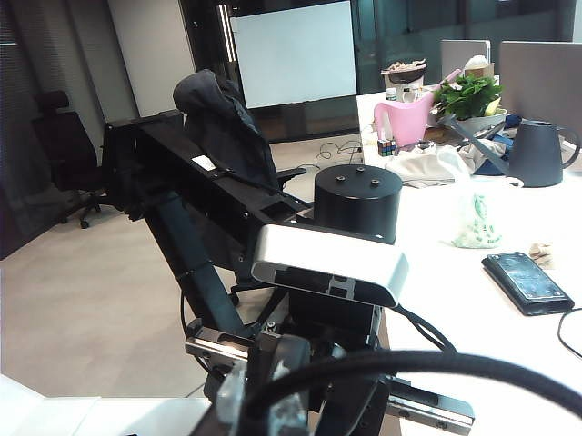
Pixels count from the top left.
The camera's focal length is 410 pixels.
Question: Measure pixel (551,116) to pixel (537,212), straight line. Use m. Roughly is fine.
Answer: 0.7

Question: the depth at pixel (75,116)? Use m. Roughly is fine.
Answer: 3.5

Question: how far is pixel (473,312) from pixel (443,287) in real life
Use m. Roughly is fine.
Answer: 0.1

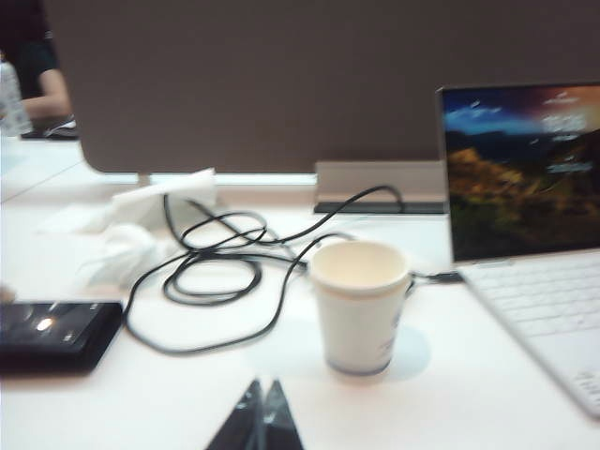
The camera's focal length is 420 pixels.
Question: Measure the paper cup at pixel (360,304) to pixel (562,222), straight line. Use m. Roughly is fine.
Answer: 0.3

Question: the depth at pixel (202,75)? Use m. Roughly is fine.
Answer: 0.7

Question: how far is pixel (69,151) from pixel (554,107) in real life
Use m. Roughly is fine.
Answer: 1.0

